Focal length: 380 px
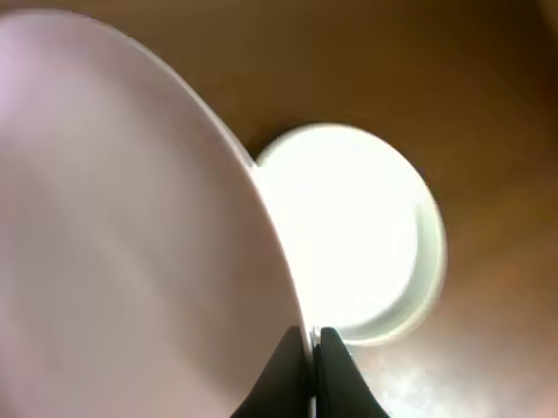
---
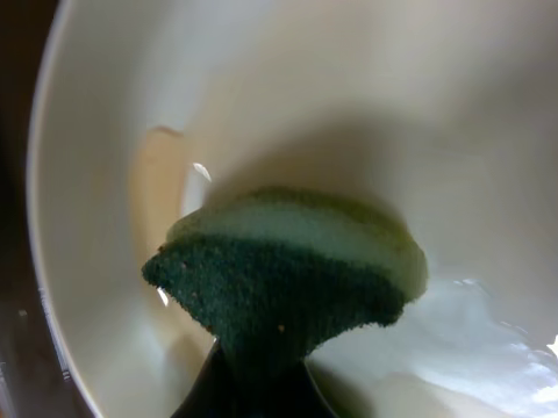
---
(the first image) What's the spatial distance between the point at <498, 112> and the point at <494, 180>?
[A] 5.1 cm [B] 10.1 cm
[B]
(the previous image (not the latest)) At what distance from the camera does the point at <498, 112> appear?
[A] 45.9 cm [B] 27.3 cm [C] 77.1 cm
[A]
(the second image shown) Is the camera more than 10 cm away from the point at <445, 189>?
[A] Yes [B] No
[B]
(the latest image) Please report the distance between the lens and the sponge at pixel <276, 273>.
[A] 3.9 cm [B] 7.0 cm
[B]
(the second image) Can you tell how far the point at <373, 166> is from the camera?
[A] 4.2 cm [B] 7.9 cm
[B]
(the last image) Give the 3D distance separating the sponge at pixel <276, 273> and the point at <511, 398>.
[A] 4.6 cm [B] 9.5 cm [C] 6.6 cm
[C]
